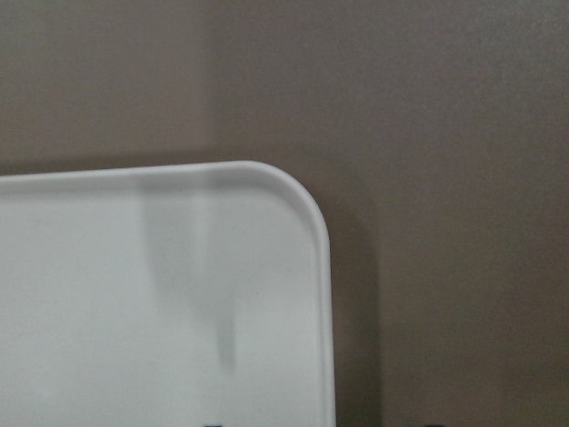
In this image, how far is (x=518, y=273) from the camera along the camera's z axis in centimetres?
15.1

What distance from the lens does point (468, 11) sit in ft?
0.49

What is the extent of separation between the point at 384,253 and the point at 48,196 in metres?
0.16

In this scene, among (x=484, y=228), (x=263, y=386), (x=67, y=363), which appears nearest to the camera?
(x=484, y=228)

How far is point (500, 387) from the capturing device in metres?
0.15

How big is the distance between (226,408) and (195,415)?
14 millimetres

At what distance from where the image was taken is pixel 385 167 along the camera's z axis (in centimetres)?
16.2

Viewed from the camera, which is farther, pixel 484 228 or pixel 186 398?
pixel 186 398

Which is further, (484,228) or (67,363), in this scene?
(67,363)

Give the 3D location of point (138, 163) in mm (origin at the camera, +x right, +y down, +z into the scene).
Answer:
(-68, -23, 195)

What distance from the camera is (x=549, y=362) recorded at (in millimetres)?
149

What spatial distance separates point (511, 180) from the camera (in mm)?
149

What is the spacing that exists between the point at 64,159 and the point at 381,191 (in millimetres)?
154

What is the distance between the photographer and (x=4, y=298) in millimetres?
204

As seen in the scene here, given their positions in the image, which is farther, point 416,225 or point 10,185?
point 10,185

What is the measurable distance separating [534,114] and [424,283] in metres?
0.07

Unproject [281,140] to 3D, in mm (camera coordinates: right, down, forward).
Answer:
(-1, -30, 174)

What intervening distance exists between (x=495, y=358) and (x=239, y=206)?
0.11 metres

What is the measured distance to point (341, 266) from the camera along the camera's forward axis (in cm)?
16.9

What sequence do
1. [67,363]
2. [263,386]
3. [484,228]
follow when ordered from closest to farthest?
[484,228] → [263,386] → [67,363]

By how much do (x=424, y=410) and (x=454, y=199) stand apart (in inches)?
3.25

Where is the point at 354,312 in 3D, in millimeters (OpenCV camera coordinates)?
(28, 40, 169)

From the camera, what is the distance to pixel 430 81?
155 mm
